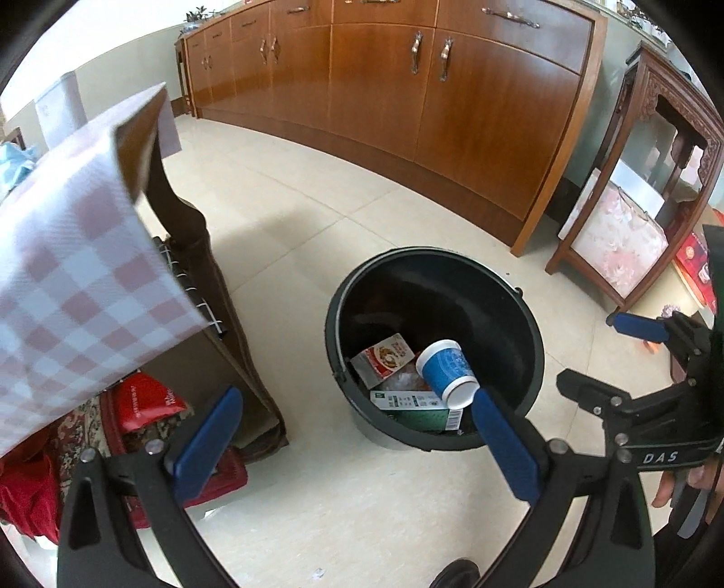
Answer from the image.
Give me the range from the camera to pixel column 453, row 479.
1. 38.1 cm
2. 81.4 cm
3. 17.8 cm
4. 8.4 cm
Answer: 1
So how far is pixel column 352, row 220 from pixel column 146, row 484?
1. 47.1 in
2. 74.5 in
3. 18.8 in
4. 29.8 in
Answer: 4
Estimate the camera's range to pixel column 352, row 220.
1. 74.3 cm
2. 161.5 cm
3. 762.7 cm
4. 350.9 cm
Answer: 1
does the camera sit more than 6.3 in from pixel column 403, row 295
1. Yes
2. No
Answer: 1
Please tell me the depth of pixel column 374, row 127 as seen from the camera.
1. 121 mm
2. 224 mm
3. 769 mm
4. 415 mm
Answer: 3
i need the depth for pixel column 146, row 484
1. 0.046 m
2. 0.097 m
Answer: 1
